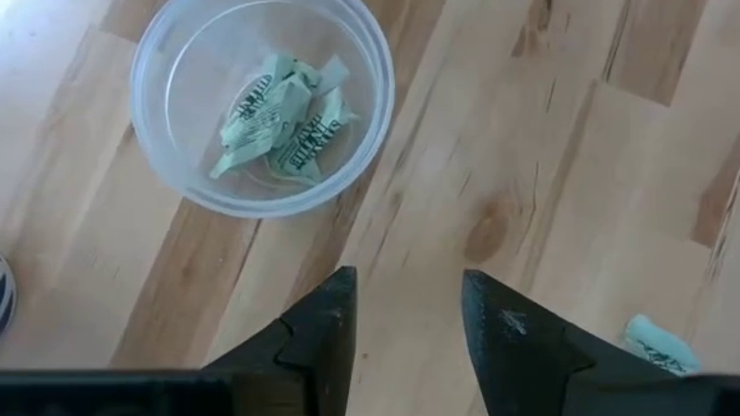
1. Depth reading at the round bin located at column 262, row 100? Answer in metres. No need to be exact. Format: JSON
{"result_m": 0.21}
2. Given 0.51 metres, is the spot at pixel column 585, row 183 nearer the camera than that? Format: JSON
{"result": true}
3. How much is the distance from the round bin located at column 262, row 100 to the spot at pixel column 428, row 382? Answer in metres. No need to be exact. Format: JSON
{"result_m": 0.16}
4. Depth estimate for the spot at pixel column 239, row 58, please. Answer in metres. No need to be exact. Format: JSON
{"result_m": 0.23}
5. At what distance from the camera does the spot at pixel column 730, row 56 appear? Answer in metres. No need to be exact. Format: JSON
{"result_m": 0.22}
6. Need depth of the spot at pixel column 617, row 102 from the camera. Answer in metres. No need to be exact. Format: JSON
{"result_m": 0.22}
